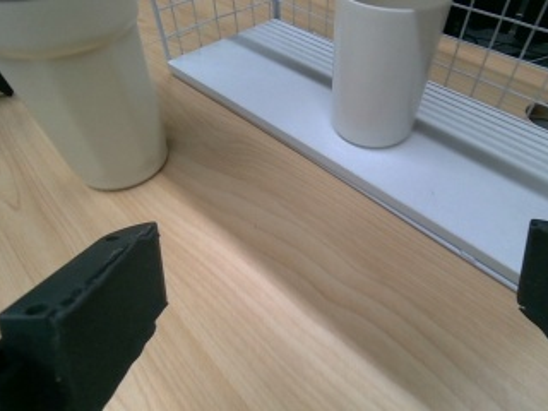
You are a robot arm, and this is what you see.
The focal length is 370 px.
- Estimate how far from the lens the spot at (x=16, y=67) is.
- 20.7 cm
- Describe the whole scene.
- A cream-coloured cup stands on a light wood-grain surface, and a white cup stands on a raised white platform beside it. A white wire grid runs along the back of the platform. Dark gripper fingers show at the left and right edges.
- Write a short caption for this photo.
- Two pale cups near a gripper
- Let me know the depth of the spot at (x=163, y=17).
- 49.6 cm
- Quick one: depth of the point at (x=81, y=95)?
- 22.3 cm
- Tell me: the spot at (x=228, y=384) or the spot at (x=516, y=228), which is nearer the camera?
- The spot at (x=228, y=384)
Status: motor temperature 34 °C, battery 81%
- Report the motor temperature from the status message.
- 34 °C
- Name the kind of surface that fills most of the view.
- Light wood-grain surface
